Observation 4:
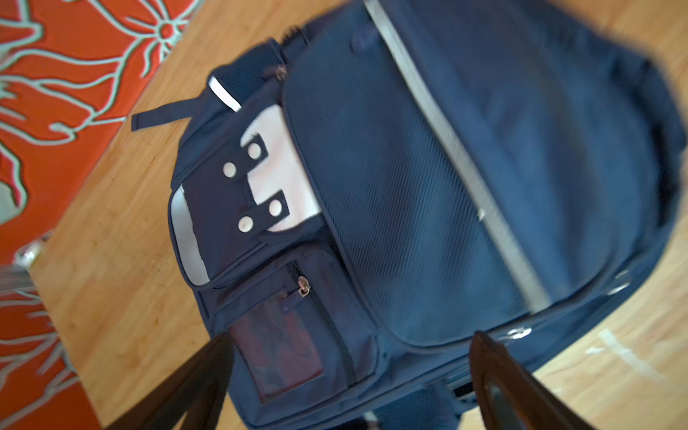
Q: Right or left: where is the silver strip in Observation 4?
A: Left
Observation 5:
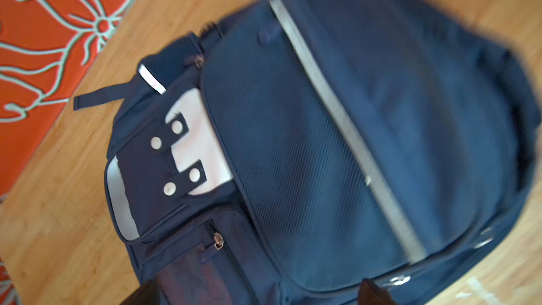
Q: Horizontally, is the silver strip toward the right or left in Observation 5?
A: Left
